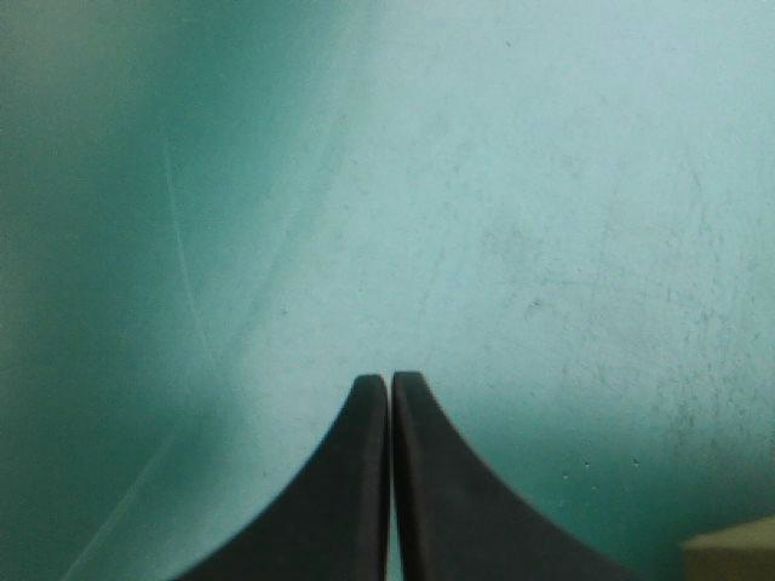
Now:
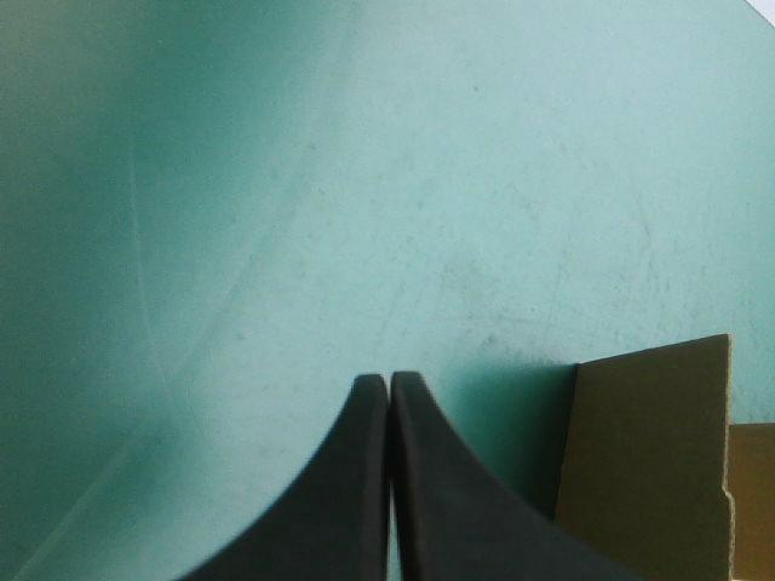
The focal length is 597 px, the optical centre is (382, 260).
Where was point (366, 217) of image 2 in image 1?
[401, 185]
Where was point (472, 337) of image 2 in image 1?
[517, 301]
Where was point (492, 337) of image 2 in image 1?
[537, 300]
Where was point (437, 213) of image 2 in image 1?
[474, 177]
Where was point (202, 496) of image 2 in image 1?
[257, 469]
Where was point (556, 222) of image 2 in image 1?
[599, 178]
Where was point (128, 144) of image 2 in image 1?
[161, 126]
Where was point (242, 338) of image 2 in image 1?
[285, 312]
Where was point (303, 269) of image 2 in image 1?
[341, 241]
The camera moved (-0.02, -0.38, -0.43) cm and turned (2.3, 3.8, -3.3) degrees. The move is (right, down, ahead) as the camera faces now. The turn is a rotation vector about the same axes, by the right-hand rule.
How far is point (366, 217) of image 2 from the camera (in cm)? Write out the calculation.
Same point in image 1: (401, 185)
Lens distortion: small
Corrected for the turn = (401, 185) rotated by (-2.3, -3.8, 3.3) degrees = (365, 209)
Disparity in y = 209 − 217 = -8 px, too small to triangulate
Depth ≈ 30.0 cm
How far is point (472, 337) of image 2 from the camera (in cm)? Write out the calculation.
Same point in image 1: (517, 301)
Lens distortion: small
Corrected for the turn = (517, 301) rotated by (-2.3, -3.8, 3.3) degrees = (473, 331)
Disparity in y = 331 − 337 = -6 px, too small to triangulate
Depth ≈ 31.2 cm
